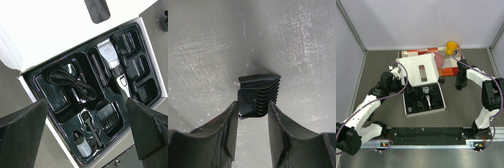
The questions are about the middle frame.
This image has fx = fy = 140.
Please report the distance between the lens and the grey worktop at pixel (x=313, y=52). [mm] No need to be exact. around 135mm
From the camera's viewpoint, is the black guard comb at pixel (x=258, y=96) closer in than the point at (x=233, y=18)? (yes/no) no
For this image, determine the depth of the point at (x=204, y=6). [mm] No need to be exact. around 120mm
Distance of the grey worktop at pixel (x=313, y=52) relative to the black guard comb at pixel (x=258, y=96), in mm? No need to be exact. around 72mm
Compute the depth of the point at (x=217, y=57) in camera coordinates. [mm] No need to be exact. around 143mm
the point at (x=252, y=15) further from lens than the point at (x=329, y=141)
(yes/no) yes
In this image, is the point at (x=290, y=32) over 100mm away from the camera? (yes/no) yes
